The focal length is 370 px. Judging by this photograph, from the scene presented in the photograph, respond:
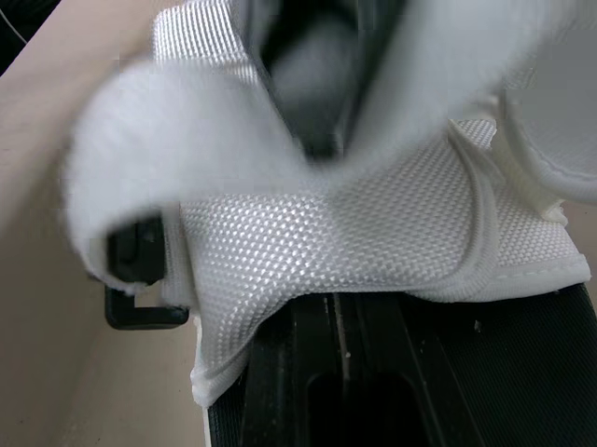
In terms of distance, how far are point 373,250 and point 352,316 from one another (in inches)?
0.46

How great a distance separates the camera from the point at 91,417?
102 millimetres

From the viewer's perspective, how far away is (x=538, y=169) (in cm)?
8.1

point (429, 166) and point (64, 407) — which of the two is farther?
point (64, 407)

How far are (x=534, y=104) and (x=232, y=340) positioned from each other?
76mm

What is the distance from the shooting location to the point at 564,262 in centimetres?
8.8

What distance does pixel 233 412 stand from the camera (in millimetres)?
73

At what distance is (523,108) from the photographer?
0.08 metres

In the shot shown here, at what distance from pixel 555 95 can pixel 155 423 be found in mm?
124

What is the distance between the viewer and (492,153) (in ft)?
0.28

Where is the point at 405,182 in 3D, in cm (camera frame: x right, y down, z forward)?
(2.1, -0.8, 7.2)

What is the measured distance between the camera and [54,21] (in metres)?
0.24

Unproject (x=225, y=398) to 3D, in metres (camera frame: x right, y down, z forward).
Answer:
(-0.014, 0.035, 0.073)

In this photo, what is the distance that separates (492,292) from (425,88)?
0.05m

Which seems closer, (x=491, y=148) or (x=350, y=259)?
(x=350, y=259)

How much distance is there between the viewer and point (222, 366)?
0.232 feet

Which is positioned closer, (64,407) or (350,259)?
(350,259)

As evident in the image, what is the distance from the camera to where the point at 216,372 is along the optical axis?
72 millimetres

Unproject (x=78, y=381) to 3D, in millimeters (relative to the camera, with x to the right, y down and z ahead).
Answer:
(-64, 47, 107)

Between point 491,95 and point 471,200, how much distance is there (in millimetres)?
23
